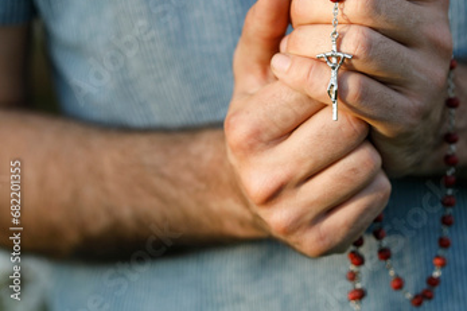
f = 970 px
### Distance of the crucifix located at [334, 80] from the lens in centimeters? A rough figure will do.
51 cm

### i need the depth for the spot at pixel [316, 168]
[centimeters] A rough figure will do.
53 cm

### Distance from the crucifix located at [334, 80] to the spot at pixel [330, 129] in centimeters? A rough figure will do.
3 cm

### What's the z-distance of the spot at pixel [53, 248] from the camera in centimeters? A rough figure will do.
66 cm

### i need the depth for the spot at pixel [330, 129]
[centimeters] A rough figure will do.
52 cm

